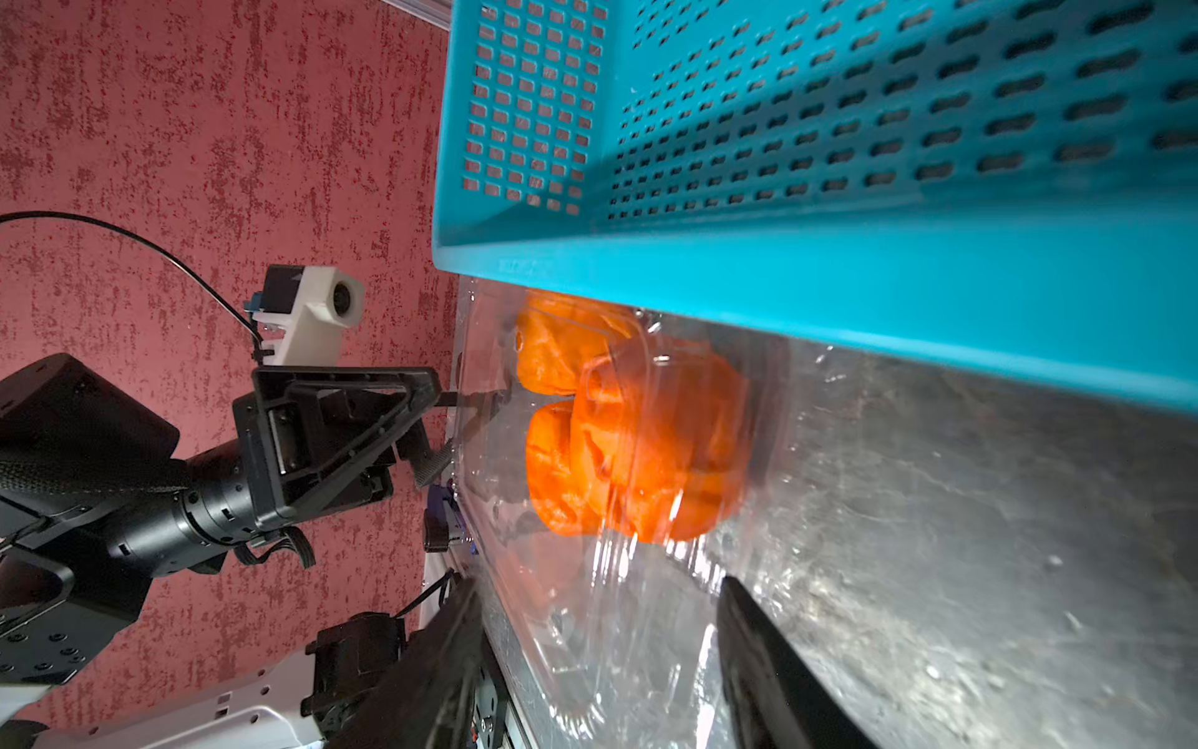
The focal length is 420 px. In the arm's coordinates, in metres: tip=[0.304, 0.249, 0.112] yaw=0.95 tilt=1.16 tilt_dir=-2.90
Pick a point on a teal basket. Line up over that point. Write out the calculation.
Teal basket: pixel (908, 178)
Spot straight below the gripper: (855, 555)
Error right in the picture ≈ 0.033 m
Error up in the picture ≈ 0.113 m
Picture right, in the arm's axes = (cos(yaw), sin(yaw)) = (cos(0.95), sin(0.95)) = (0.582, 0.813)
Picture up, in the arm's axes = (-sin(yaw), cos(yaw)) = (-0.813, 0.582)
Move = error right × picture right + error up × picture up = 0.033 × (0.582, 0.813) + 0.113 × (-0.813, 0.582) = (-0.073, 0.093) m
Goal = tip + move = (0.304, 0.249) + (-0.073, 0.093) = (0.231, 0.342) m
Distance to move = √((-0.073)² + 0.093²) = 0.118 m
Lined up before moving (within 0.02 m)? 0.118 ≥ 0.02, so no
